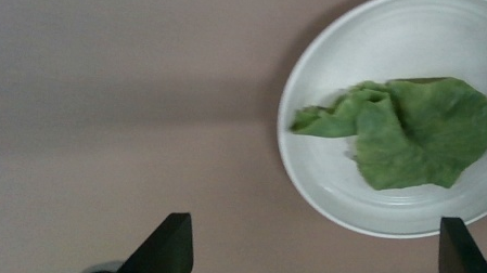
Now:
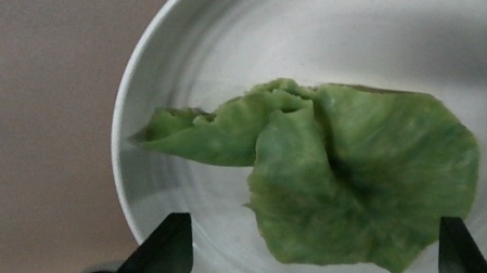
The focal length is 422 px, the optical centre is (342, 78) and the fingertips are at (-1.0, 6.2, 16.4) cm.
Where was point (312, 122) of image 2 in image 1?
[390, 105]
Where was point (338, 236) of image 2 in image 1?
[410, 169]
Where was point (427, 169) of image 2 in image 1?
[461, 122]
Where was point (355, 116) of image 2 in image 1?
[414, 98]
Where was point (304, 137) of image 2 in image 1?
[386, 115]
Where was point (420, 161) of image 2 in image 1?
[455, 118]
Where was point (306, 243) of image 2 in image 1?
[390, 176]
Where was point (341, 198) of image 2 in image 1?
[410, 147]
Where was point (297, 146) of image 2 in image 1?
[382, 120]
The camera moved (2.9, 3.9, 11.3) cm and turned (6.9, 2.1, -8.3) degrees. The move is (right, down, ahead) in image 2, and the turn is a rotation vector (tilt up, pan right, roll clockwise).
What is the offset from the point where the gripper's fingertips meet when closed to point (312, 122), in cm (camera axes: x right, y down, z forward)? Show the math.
Same point in image 1: (390, 105)
Lens distortion: small
With the camera's turn undone = (390, 105) rotated by (-6.9, -2.1, 8.3) degrees = (367, 162)
Parallax in x = 367 - 312 = 55 px
Pixels from centre = 367 - 342 = 25 px
Depth = (focal length * move right - pixels from centre * move ahead) / parallax = (422 * 2.9 - 25 * 11.3) / 55 = (1223.8 - 282.5) / 55 = 941.3 / 55 = 17.1 cm
Right of the camera = (x - centre x) * depth / focal length = (312 - 342) * 17.1 / 422 = -1.2 cm
Down from the camera = (y - centre y) * depth / focal length = (122 - 78) * 17.1 / 422 = 1.8 cm
Offset = (right, down, depth) - fingertips = (-1.2, 1.8, 17.1) - (-1.0, 6.2, 16.4) = (-0.2, -4.4, 0.7) cm
Would the fingertips close on that exact spot? no
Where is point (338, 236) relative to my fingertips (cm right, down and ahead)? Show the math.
Same point in image 1: (410, 169)
Lens distortion: small
With the camera's turn undone = (410, 169) rotated by (-6.9, -2.1, 8.3) degrees = (378, 231)
Parallax in x = 378 - 338 = 40 px
Pixels from centre = 378 - 342 = 36 px
Depth = (focal length * move right - pixels from centre * move ahead) / parallax = (422 * 2.9 - 36 * 11.3) / 40 = (1223.8 - 406.8) / 40 = 817 / 40 = 20.4 cm
Right of the camera = (x - centre x) * depth / focal length = (338 - 342) * 20.4 / 422 = -0.2 cm
Down from the camera = (y - centre y) * depth / focal length = (236 - 78) * 20.4 / 422 = 7.6 cm
Offset = (right, down, depth) - fingertips = (-0.2, 7.6, 20.4) - (-1.0, 6.2, 16.4) = (0.8, 1.4, 4.0) cm
Would the fingertips close on that exact spot? no
